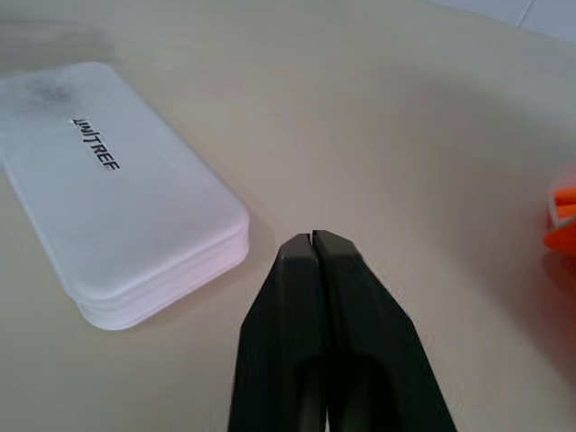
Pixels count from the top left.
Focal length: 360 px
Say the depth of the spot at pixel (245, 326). Approximately 7.0 cm.
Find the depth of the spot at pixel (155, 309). Approximately 14.0 cm.
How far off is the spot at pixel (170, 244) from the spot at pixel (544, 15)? Approximately 51.1 cm.
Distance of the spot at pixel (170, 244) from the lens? Approximately 13.5 cm.
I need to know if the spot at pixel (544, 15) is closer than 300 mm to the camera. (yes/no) No.
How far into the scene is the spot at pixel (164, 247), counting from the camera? Approximately 13.3 cm.
